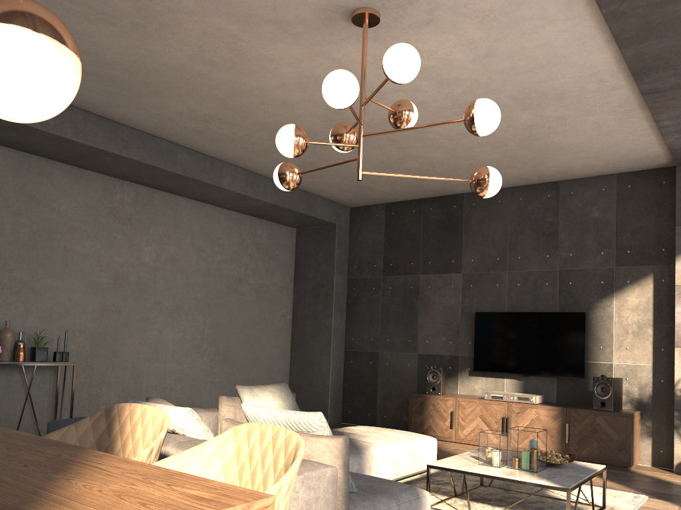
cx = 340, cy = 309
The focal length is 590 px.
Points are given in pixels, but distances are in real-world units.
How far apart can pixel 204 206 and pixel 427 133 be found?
3087 mm

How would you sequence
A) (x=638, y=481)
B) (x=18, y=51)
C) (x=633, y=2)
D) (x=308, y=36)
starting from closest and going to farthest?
(x=18, y=51)
(x=633, y=2)
(x=308, y=36)
(x=638, y=481)

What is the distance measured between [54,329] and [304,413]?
3953mm

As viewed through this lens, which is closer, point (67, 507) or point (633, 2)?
point (67, 507)

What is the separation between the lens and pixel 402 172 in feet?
21.6

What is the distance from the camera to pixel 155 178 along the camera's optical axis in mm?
6168

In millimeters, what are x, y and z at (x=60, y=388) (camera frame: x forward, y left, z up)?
(5737, 2732, -783)

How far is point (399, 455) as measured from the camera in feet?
14.8

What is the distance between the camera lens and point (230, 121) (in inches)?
208

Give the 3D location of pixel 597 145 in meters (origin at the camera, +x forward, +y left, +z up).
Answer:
(5.49, -2.40, 1.53)

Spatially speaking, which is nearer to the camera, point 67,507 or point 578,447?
point 67,507

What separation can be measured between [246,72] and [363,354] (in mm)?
4559

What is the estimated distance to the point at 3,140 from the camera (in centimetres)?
515

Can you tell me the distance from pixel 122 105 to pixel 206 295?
2.71m

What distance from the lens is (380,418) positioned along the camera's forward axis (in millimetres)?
7832

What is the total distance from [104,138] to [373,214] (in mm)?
3850

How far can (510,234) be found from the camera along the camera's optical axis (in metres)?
6.95

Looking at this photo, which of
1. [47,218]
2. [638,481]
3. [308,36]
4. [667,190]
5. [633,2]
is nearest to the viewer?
[633,2]

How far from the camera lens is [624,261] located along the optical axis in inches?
244

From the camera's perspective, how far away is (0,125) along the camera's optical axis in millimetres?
4787

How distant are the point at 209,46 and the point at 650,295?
4.84m

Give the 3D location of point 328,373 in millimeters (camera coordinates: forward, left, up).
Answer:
(8020, 159, -886)

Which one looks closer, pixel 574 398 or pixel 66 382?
pixel 66 382
